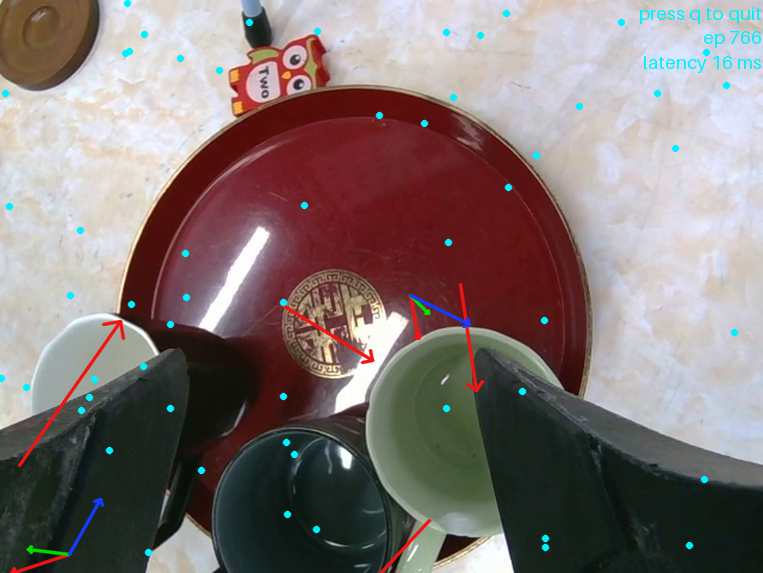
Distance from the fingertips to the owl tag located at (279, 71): 0.27 m.
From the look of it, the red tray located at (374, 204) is 0.34 m from the camera.
